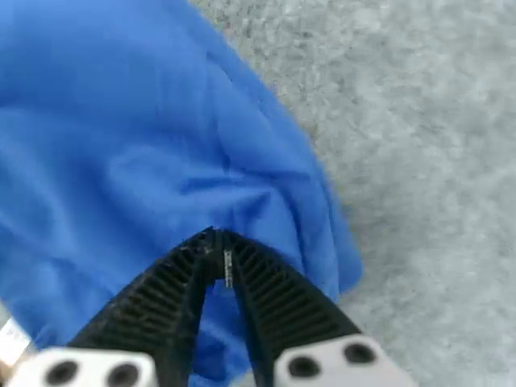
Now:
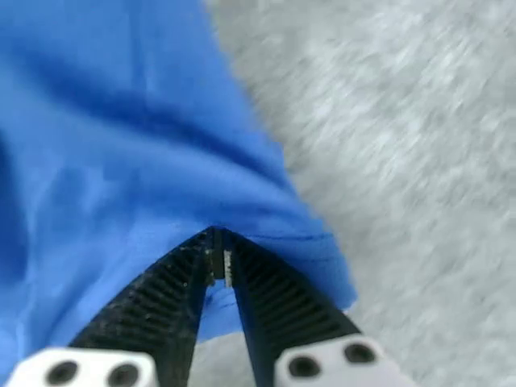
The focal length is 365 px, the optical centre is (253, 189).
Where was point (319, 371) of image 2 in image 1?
on the gripper
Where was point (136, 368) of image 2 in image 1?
on the gripper
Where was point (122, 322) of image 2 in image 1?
on the gripper
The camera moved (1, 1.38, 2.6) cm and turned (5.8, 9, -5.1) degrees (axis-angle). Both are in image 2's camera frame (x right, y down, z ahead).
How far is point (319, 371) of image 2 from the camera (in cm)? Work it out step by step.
Match in image 1: it moves with the camera, so can't triangulate
Estimated depth ≈ 7.7 cm
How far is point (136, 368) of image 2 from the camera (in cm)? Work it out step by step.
Match in image 1: it moves with the camera, so can't triangulate
Estimated depth ≈ 7.3 cm
